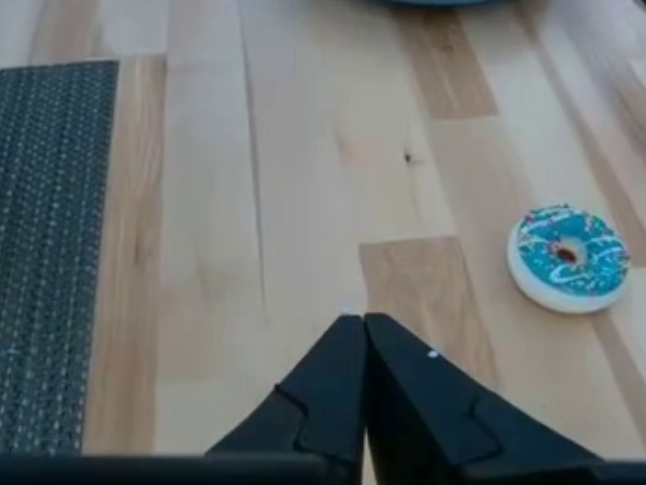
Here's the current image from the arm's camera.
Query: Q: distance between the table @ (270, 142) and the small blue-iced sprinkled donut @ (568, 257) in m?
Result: 0.152 m
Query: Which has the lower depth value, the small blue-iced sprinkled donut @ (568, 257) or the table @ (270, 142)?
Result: the small blue-iced sprinkled donut
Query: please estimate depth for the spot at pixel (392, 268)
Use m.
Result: 0.263 m
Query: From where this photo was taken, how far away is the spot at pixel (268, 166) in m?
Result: 0.296 m
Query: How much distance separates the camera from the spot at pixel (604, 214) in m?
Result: 0.283 m
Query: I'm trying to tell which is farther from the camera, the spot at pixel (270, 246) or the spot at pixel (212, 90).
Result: the spot at pixel (212, 90)
